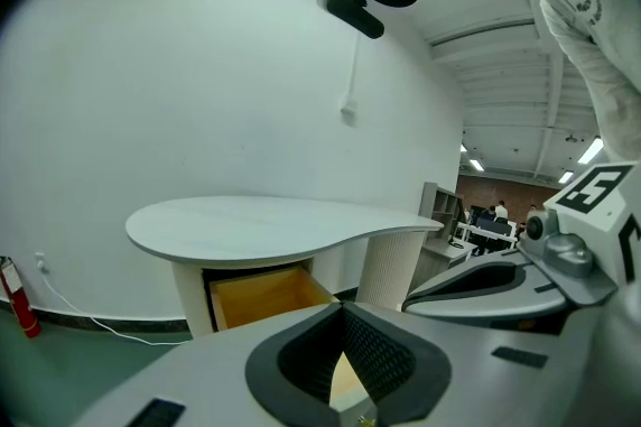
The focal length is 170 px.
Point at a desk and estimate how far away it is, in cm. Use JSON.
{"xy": [269, 222], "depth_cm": 35.4}
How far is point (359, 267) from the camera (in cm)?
126.0
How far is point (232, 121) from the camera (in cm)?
60.0
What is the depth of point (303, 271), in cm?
41.6
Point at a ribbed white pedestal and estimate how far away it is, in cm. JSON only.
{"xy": [390, 260], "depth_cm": 79.8}
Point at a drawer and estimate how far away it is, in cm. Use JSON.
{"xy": [263, 297], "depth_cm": 37.3}
